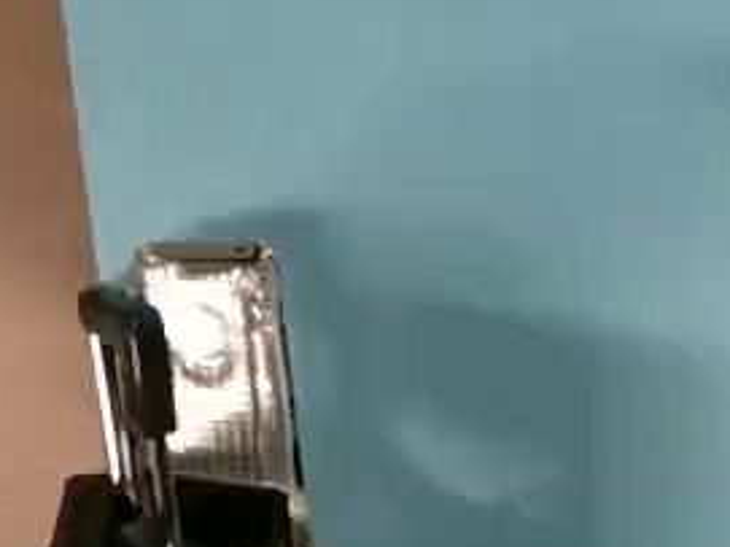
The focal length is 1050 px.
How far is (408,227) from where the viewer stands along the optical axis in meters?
0.159

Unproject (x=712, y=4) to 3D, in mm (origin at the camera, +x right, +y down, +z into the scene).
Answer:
(45, -36, 142)

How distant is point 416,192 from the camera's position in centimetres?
15.7

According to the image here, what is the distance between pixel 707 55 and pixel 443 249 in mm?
45

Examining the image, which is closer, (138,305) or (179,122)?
(138,305)

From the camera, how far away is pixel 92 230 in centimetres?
16.7

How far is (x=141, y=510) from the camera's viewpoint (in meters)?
0.138

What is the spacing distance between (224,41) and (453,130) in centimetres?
3.7

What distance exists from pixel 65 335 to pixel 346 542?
0.200 ft

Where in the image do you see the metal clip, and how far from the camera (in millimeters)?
[214,362], 139 millimeters

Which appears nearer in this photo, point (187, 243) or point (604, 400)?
point (187, 243)

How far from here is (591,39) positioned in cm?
14.7

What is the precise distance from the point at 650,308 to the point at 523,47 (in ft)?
0.134

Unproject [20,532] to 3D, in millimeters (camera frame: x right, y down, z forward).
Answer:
(-68, 51, 203)

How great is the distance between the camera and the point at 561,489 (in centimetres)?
16.3

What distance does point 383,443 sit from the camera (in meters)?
0.167

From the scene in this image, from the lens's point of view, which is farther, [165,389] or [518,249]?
[518,249]

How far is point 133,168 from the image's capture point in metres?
0.164
